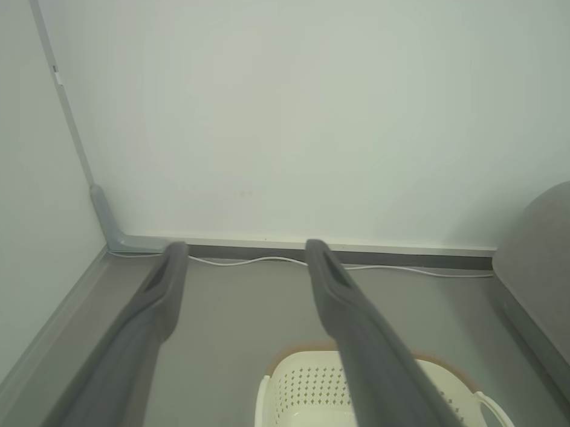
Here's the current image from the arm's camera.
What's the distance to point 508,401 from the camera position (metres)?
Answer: Approx. 0.549 metres
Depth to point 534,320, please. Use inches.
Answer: Approx. 22.3 inches
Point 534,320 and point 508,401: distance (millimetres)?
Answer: Approx. 158 millimetres
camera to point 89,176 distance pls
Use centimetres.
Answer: Approx. 69.4 centimetres
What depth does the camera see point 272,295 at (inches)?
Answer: Approx. 29.5 inches
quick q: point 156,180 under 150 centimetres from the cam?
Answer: Yes
